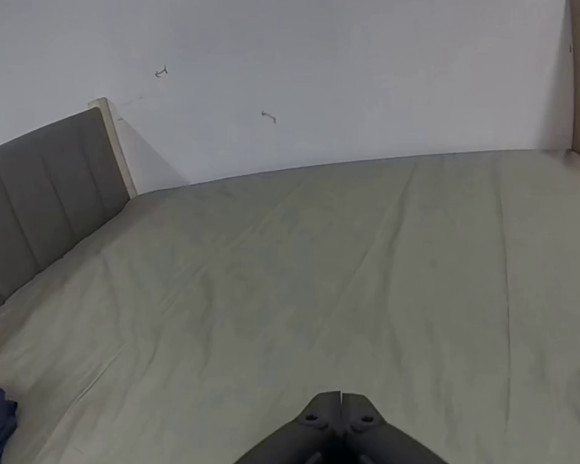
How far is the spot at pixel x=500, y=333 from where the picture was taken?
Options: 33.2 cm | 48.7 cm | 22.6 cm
33.2 cm
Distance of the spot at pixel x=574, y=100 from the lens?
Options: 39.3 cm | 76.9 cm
76.9 cm
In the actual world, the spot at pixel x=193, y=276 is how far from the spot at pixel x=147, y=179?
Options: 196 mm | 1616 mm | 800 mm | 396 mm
800 mm
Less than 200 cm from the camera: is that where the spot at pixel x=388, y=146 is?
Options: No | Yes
Yes
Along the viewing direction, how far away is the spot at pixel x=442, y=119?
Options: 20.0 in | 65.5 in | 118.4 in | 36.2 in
36.2 in
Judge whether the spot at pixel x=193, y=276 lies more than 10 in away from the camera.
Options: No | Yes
Yes
